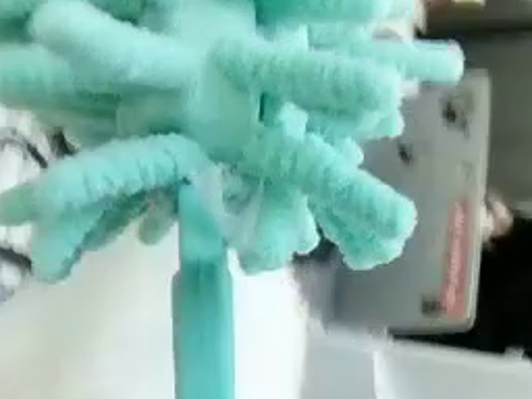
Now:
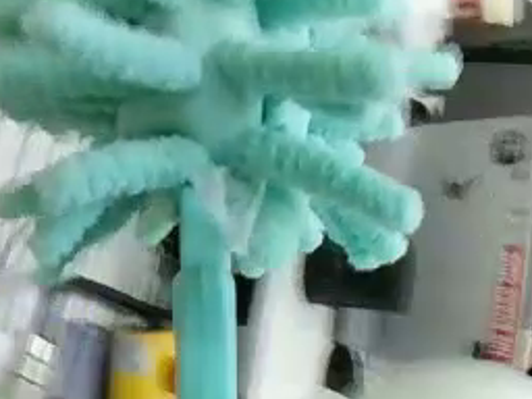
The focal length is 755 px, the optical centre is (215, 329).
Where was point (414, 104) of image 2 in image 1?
hidden
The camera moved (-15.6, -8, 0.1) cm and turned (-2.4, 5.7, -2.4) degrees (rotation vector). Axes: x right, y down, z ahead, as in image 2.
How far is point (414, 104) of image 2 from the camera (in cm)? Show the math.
Same point in image 1: hidden, so can't triangulate
Estimated depth ≈ 110.3 cm
